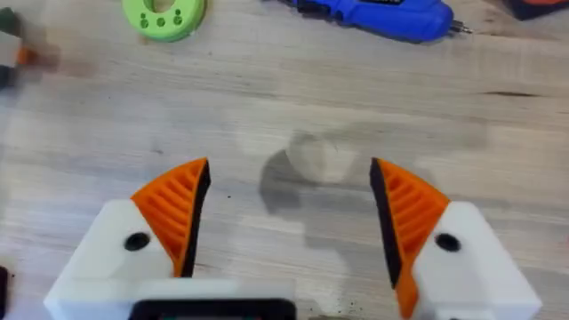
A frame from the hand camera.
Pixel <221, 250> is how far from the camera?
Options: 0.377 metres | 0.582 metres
0.377 metres
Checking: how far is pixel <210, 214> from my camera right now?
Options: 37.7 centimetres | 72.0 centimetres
37.7 centimetres
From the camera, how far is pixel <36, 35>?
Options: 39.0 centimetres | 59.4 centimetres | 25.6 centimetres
39.0 centimetres
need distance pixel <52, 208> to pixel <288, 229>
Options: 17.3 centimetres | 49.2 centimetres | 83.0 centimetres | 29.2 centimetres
29.2 centimetres
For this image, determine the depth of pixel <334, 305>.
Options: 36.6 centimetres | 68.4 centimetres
36.6 centimetres
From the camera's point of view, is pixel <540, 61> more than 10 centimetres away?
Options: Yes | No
Yes
